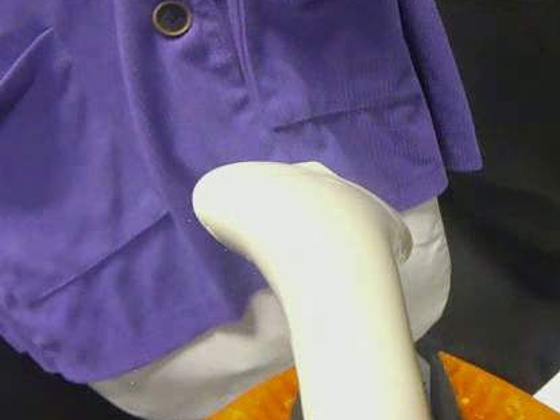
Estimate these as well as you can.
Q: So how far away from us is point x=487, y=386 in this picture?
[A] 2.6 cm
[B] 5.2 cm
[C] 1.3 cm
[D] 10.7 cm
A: D
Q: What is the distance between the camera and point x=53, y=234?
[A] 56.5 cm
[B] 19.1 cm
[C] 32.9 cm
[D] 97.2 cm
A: B
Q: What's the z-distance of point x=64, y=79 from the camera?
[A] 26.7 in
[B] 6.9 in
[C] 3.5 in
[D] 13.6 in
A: B
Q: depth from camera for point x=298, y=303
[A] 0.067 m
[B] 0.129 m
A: B
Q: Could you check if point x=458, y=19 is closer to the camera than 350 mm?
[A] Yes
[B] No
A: B
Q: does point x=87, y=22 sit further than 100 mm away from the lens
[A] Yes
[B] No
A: A
